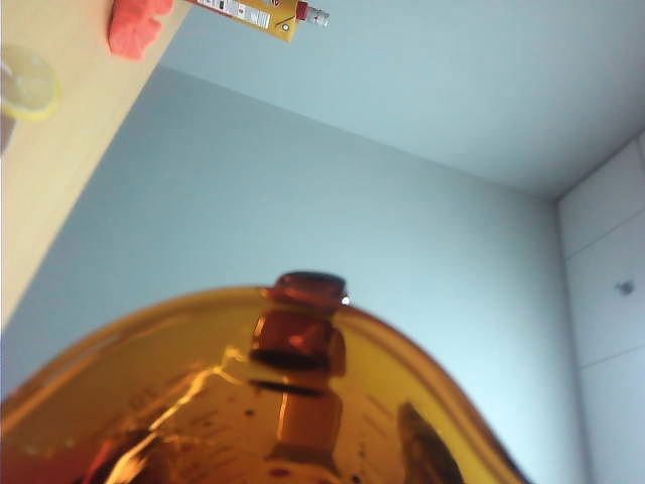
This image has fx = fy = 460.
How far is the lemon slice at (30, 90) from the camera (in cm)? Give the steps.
Physical span ≈ 5.0 cm
Edge pixels: (30, 50), (30, 120)
Apparent span = 120 − 50 = 70 px
Distance = focal length × physical span / apparent span = 460 × 5.0 / 70 = 32.9 cm
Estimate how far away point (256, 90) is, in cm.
242.8
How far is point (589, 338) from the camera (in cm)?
216.3
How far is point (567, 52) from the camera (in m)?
1.970
